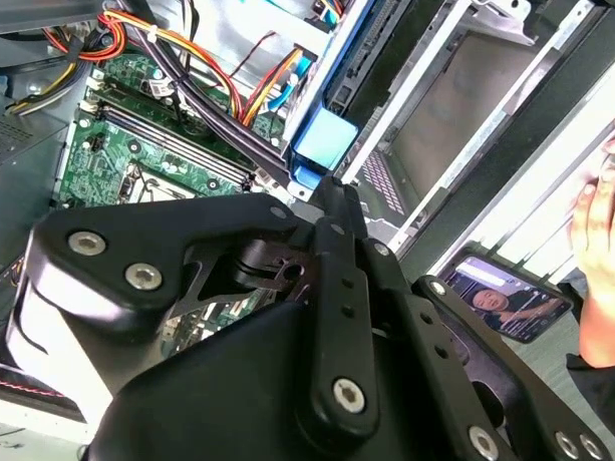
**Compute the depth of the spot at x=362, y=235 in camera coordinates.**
Looks like 13.5 cm.

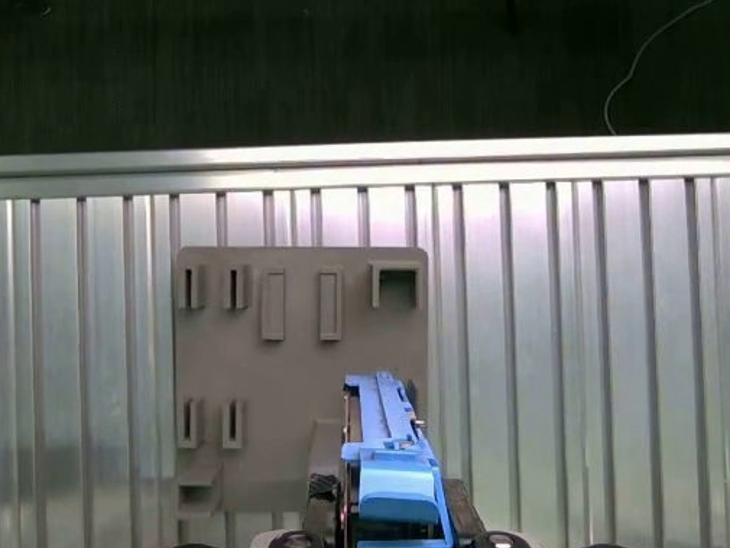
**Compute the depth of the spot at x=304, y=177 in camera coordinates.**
Looks like 47.8 cm.

